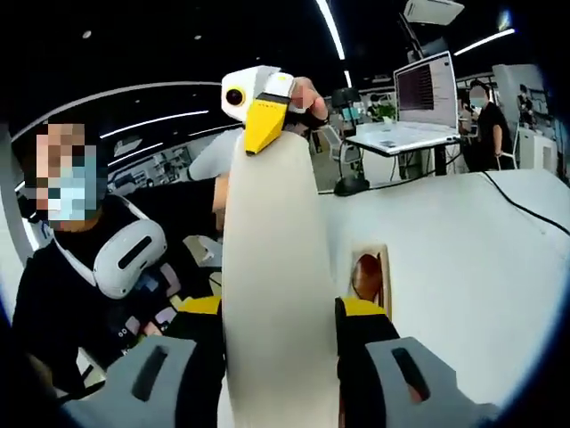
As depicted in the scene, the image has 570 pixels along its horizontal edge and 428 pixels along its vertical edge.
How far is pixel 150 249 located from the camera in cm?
26.3

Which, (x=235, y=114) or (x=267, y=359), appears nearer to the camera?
(x=267, y=359)

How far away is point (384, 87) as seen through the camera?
151.17 inches

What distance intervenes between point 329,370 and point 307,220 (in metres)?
0.084

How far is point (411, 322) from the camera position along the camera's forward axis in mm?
136

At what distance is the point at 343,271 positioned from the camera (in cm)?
24.5

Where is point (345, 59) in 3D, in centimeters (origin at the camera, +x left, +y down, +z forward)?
(-160.5, -396.5, 342.1)

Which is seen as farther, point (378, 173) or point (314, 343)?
point (378, 173)

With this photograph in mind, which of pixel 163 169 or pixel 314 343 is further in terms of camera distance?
pixel 163 169

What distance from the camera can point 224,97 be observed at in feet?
0.608

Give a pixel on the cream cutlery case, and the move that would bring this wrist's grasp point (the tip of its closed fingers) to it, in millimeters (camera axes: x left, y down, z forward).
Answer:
[276, 267], offset (14, -28, -35)

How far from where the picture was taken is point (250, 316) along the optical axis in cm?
7.8

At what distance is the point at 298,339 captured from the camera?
2.89 inches

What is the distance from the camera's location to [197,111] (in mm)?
4159

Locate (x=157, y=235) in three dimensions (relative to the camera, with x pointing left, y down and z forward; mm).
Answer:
(229, 41, 286)

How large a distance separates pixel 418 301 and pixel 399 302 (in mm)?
24

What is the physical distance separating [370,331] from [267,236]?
0.072 metres

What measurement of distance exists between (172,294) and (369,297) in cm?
31.7
